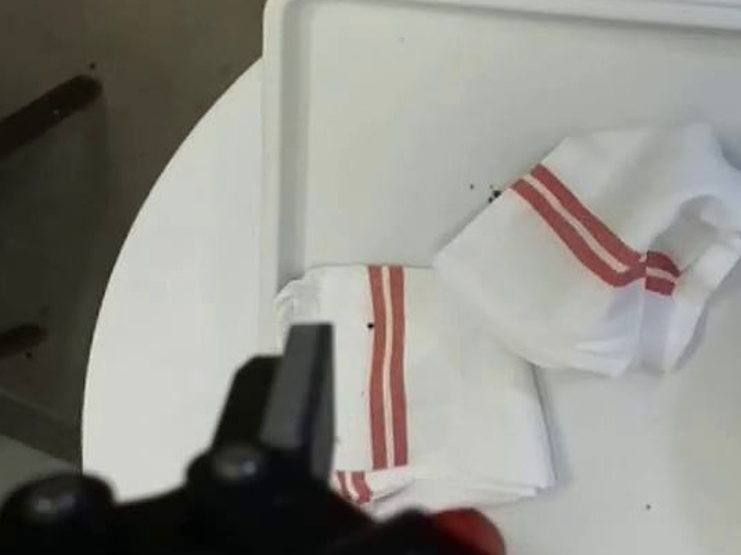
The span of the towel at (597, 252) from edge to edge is 166 millimetres.
